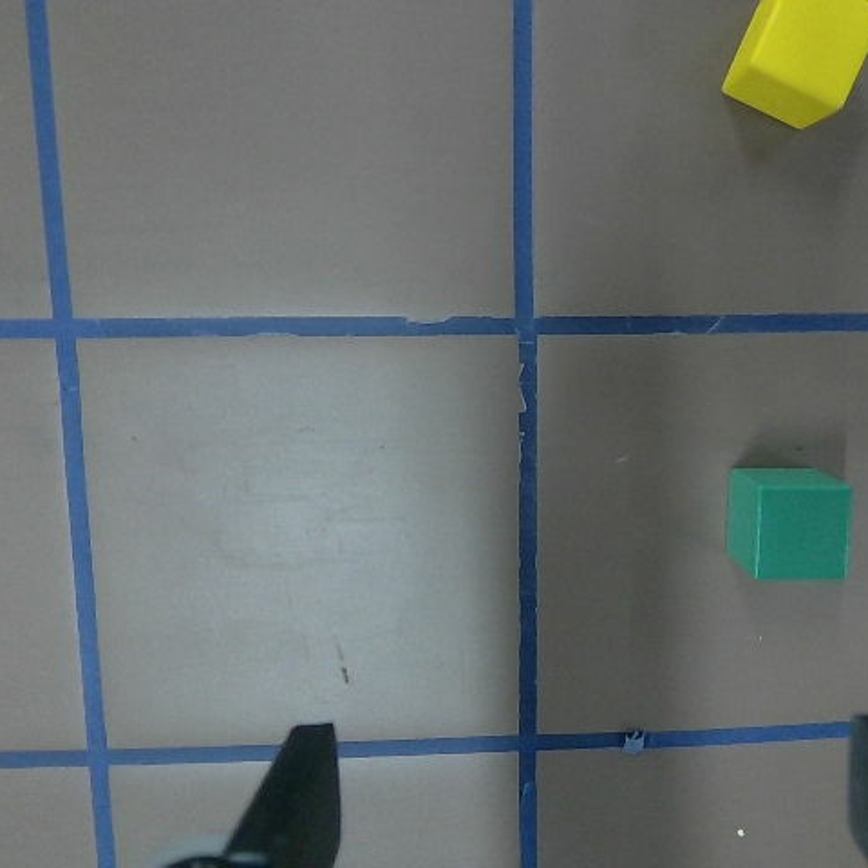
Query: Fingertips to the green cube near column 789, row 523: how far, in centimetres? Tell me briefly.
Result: My estimate: 28.9 cm.
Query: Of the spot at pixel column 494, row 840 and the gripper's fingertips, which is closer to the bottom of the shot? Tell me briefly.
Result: The spot at pixel column 494, row 840 is nearer the bottom of the shot than the gripper's fingertips.
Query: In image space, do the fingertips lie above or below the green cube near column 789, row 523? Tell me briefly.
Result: The fingertips appear below the green cube near column 789, row 523 in the image.
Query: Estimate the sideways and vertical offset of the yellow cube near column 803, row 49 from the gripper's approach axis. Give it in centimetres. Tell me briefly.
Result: The gripper should go 11.6 cm right and 21.0 cm up.
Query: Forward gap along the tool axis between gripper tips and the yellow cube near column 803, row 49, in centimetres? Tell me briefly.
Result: Roughly 25.4 cm ahead of the tips.
